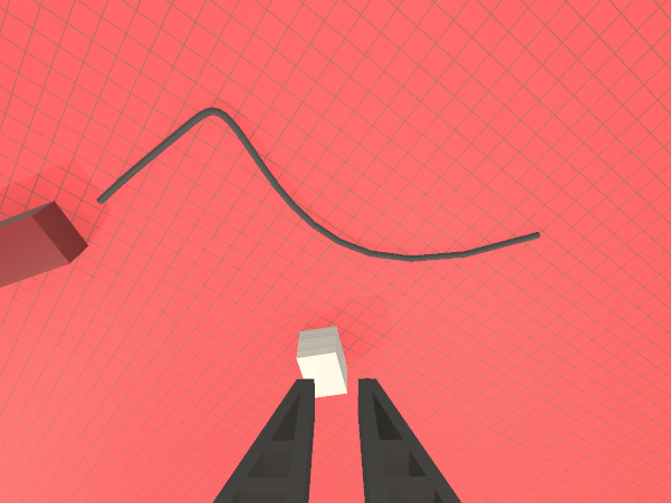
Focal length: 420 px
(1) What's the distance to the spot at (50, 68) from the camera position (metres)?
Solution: roughly 0.289 m
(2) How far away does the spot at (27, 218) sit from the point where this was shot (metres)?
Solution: roughly 0.314 m
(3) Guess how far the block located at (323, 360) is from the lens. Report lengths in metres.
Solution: roughly 0.372 m
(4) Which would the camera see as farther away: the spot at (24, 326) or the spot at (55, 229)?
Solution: the spot at (24, 326)
